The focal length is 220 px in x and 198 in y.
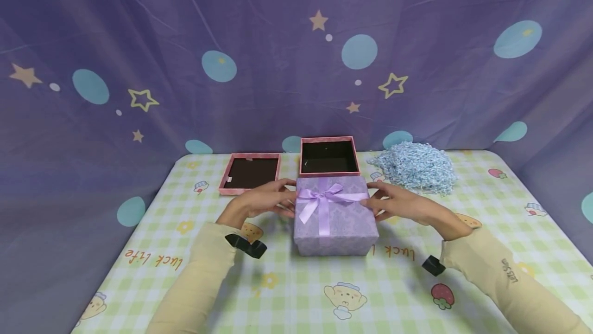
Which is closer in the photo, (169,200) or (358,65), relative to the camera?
(358,65)

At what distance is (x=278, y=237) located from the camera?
51.7 cm

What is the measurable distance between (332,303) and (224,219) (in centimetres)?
27.1

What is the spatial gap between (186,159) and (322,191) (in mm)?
504

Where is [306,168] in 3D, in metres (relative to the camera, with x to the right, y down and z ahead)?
(0.010, 0.004, 0.667)

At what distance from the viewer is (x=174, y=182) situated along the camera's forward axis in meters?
0.654

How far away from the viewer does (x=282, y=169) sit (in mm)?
674

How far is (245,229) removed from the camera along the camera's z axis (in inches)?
20.98

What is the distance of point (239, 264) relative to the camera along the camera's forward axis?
0.473 meters

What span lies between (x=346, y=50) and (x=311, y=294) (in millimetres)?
548

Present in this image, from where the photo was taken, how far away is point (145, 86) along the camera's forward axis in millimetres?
536

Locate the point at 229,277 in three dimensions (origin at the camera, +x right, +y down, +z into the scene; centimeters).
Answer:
(-15.2, 25.3, 45.6)

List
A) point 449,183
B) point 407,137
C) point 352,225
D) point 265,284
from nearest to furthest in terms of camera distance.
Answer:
point 352,225, point 265,284, point 449,183, point 407,137

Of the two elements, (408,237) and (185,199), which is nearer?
(408,237)

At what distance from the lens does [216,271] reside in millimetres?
330

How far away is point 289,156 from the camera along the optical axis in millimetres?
712

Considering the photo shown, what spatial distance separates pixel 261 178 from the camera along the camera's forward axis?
0.683 m

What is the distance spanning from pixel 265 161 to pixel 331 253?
1.211 ft

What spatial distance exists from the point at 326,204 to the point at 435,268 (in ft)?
0.676

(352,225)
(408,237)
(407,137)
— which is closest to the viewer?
(352,225)

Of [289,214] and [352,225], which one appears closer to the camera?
[352,225]

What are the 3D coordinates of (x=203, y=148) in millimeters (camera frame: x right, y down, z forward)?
(-320, -67, 711)

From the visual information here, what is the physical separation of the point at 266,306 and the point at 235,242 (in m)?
0.180
